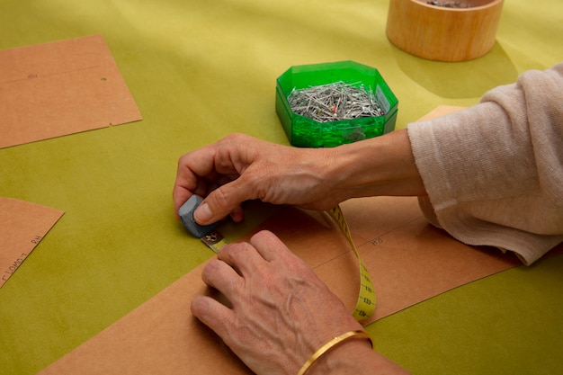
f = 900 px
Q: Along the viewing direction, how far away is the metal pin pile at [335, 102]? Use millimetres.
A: That's 823 mm.
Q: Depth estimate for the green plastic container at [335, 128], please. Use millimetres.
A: 775 mm from the camera.
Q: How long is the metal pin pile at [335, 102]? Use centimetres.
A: Approximately 8.3 cm.
